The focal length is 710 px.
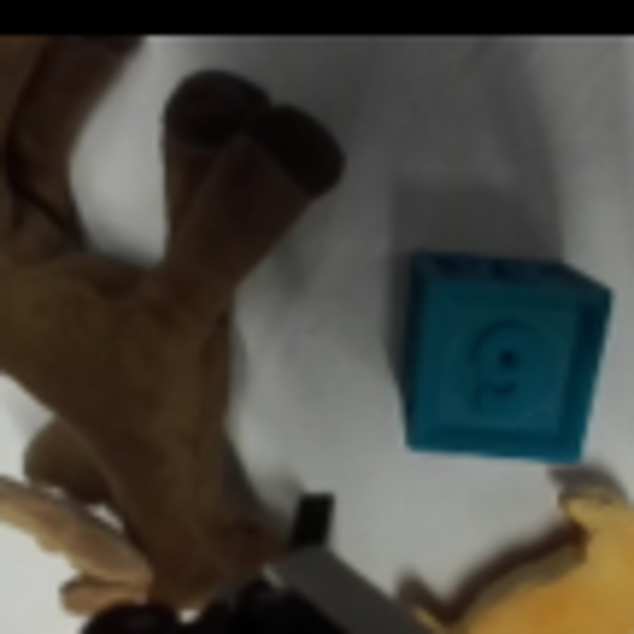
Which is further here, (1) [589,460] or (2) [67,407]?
(1) [589,460]

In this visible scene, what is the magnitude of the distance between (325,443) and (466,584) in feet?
0.28

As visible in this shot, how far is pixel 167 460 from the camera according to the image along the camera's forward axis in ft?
0.74

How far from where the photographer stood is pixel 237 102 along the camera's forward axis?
234 mm

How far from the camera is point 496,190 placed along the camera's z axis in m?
0.25

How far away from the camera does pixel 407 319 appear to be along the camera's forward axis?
10.13 inches

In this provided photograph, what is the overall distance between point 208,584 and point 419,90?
182 millimetres

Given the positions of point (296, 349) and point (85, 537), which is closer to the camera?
point (85, 537)

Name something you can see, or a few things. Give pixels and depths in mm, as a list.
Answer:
- brown plush (108,337): 219 mm
- blue cube (501,355): 215 mm

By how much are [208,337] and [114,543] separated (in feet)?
0.24

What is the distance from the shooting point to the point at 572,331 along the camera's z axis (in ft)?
0.69

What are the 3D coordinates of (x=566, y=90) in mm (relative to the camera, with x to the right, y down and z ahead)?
(84, -76, 245)

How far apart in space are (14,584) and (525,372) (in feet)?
0.75

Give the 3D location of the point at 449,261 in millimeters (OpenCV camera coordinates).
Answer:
(45, -19, 244)

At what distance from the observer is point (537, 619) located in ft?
0.83

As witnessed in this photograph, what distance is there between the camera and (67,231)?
25.2 centimetres

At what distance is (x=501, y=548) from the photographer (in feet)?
0.92

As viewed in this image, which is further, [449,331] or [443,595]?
[443,595]
